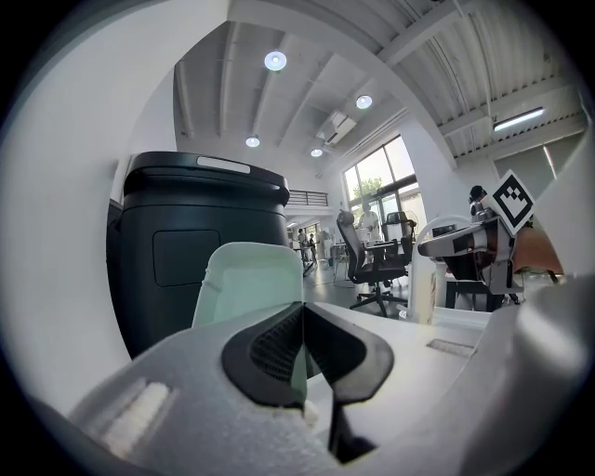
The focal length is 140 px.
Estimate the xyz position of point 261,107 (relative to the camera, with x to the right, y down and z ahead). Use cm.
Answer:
(-122.9, -420.6, 357.9)

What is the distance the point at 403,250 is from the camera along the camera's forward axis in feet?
6.356

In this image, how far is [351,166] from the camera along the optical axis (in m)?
5.648

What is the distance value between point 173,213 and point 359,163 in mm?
6675

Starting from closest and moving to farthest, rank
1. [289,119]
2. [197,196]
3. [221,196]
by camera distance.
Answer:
1. [197,196]
2. [221,196]
3. [289,119]

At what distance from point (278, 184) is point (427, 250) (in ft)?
1.303

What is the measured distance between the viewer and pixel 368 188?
5228mm

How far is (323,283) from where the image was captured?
282.9 cm

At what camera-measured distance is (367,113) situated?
3.775 meters

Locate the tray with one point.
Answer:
(244, 284)

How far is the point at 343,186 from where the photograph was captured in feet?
19.822

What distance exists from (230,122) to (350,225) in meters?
6.117

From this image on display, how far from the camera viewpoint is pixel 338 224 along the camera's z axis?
1.454 m

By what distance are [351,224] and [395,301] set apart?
1046mm

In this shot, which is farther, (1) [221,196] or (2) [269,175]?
(2) [269,175]

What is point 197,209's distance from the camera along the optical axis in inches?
11.49

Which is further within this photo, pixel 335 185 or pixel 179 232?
pixel 335 185

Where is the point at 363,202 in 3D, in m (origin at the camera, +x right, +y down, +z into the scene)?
(2.669, -1.376, 5.484)
